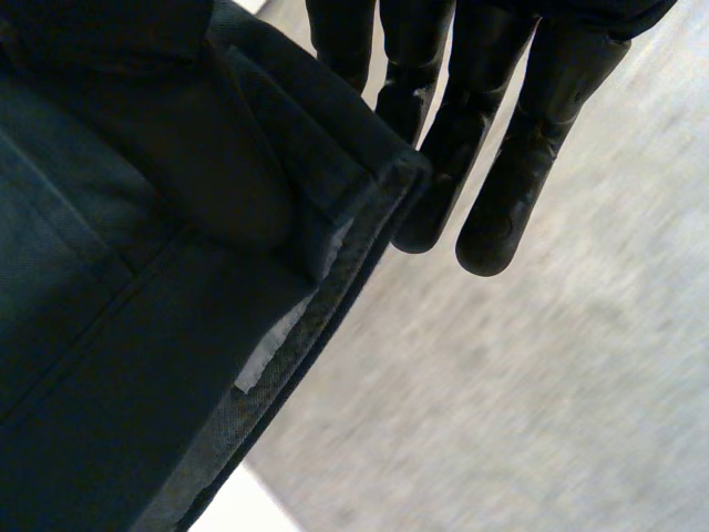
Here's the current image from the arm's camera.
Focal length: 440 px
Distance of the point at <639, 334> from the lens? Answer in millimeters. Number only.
608
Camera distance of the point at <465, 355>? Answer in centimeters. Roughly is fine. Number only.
67
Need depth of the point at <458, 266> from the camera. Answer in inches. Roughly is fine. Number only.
28
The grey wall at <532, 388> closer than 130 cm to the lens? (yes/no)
Yes
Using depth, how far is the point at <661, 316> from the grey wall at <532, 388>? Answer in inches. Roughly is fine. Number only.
8
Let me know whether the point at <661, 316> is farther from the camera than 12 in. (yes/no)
Yes
